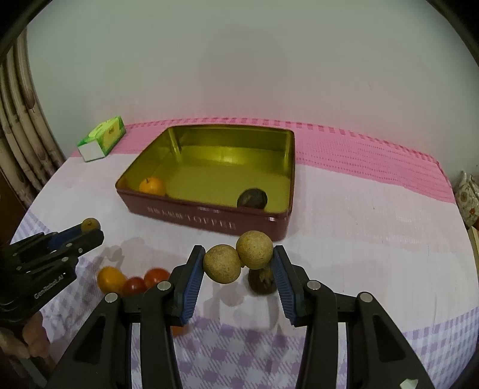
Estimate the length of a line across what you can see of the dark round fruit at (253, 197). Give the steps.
Physical size ≈ 3.3 cm
Endpoints: (239, 196), (267, 199)
Size in pixels = sqrt((267 - 239)^2 + (199 - 196)^2) = 28 px
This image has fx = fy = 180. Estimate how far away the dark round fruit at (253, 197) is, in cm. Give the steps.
Depth = focal length * physical size / size in pixels = 180 * 3.3 / 28 = 21.2 cm
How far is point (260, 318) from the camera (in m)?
0.15
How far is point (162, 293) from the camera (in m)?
0.07
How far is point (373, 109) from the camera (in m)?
0.29
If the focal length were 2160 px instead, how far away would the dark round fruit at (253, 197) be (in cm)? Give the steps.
Depth = focal length * physical size / size in pixels = 2160 * 3.3 / 28 = 254.6 cm
